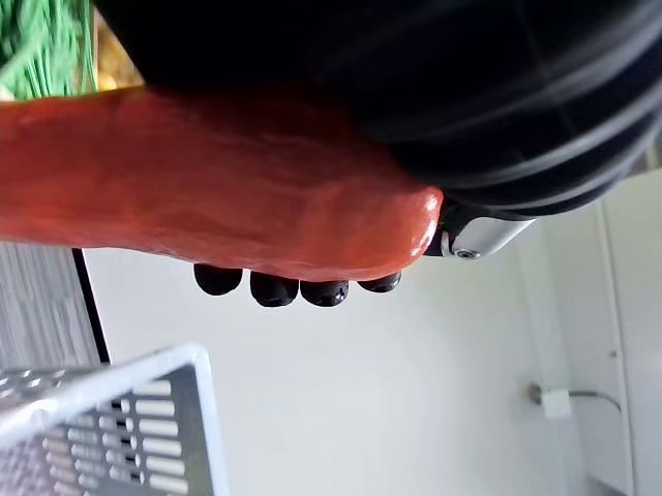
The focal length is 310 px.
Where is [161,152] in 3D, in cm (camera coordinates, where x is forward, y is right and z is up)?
(7.6, -4.3, 2.5)

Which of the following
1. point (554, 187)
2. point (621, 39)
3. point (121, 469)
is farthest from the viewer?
point (121, 469)

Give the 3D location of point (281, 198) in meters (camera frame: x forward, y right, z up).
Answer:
(0.079, -0.014, 0.015)

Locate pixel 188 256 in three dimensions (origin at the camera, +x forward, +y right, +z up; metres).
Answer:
(0.096, -0.046, 0.000)

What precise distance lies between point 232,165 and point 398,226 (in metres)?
0.04

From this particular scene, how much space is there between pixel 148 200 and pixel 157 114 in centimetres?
2.2

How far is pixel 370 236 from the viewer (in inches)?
3.24

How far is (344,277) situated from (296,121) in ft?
0.15

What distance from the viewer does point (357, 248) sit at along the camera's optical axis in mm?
84

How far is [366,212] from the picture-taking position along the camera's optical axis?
0.08 m

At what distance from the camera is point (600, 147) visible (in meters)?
0.06

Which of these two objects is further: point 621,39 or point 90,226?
point 90,226

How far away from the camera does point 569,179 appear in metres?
0.07

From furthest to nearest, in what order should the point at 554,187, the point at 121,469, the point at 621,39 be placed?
the point at 121,469
the point at 554,187
the point at 621,39

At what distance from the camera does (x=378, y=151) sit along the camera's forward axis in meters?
0.07

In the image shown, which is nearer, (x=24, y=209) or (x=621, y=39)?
(x=621, y=39)

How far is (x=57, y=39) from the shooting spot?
353mm

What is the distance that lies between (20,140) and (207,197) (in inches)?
1.97

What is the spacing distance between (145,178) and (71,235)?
0.127 feet

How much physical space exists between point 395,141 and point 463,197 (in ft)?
0.08

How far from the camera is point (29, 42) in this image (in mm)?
312

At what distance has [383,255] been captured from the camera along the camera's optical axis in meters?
0.09
